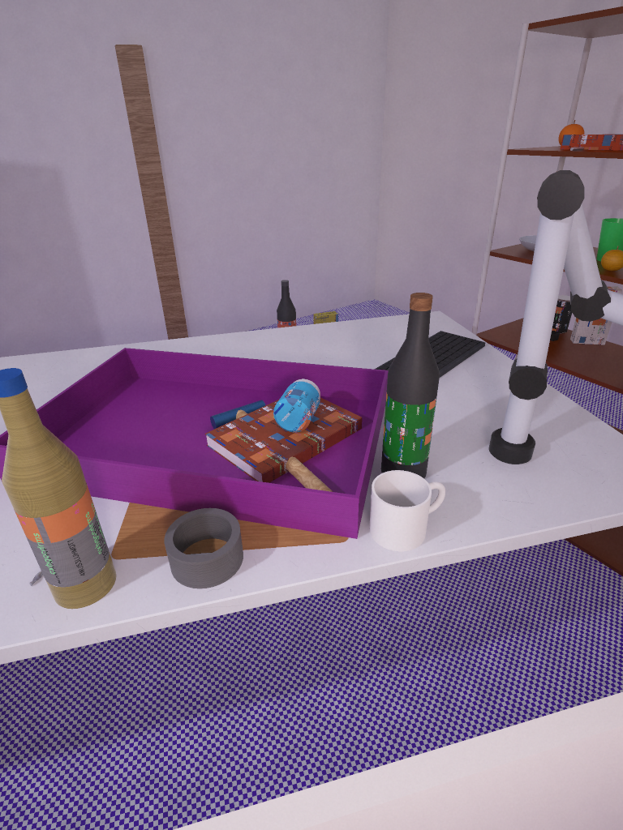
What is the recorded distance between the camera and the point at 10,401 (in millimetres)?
466

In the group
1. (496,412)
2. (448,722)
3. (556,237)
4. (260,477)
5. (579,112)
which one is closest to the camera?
(556,237)

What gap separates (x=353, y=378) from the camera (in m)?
0.995

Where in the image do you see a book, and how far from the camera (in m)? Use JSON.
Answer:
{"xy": [277, 444], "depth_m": 0.835}

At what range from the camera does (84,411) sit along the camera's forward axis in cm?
97.9

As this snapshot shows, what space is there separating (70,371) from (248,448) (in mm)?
612

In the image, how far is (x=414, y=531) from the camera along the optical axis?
2.110 ft

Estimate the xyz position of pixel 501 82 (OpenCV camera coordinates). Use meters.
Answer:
(1.021, -1.788, 2.576)

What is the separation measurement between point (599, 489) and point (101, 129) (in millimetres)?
2740

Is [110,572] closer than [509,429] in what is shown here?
Yes

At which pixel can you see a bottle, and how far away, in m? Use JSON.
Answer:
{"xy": [411, 395], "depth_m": 0.695}

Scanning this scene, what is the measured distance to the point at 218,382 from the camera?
1.079m

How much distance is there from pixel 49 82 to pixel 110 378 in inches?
80.43

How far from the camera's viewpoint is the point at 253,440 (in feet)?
2.780

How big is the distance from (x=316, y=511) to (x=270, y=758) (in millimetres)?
786

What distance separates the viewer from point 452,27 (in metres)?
2.711

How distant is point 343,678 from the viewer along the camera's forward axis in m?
1.255

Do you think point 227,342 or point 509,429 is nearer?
point 509,429

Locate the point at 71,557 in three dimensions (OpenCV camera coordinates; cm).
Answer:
(-27.5, 16.3, 55.0)
